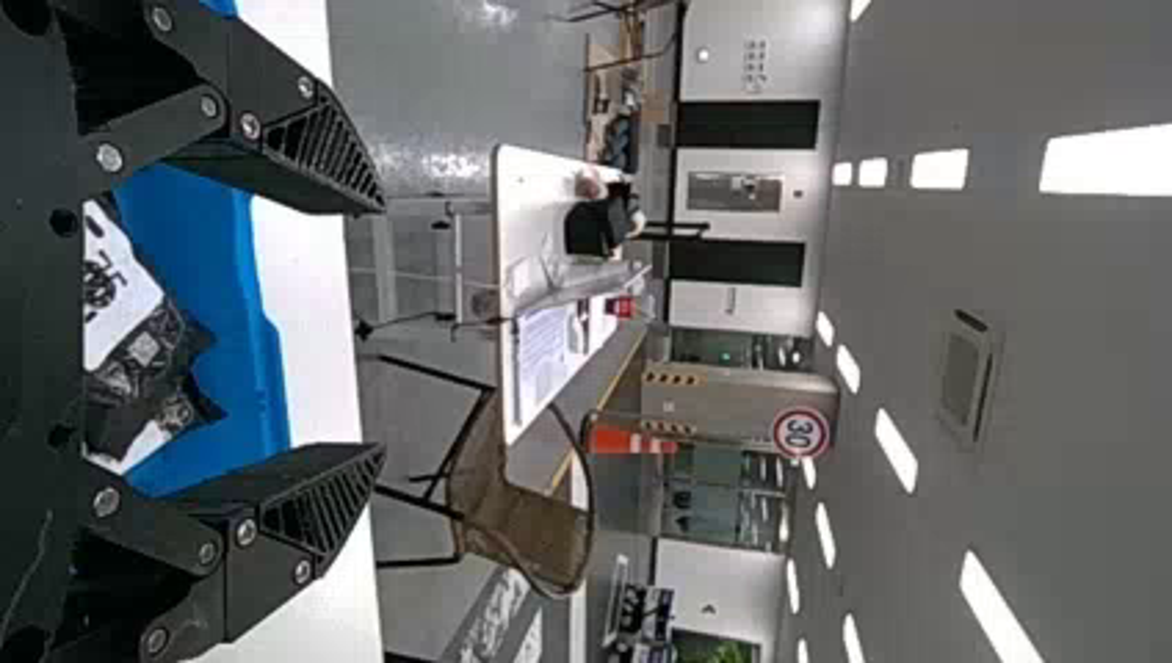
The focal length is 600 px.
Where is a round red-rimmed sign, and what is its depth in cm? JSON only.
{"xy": [800, 424], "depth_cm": 491.2}
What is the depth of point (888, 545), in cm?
534.0
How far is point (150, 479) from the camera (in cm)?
38.7
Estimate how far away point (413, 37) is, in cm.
216.7
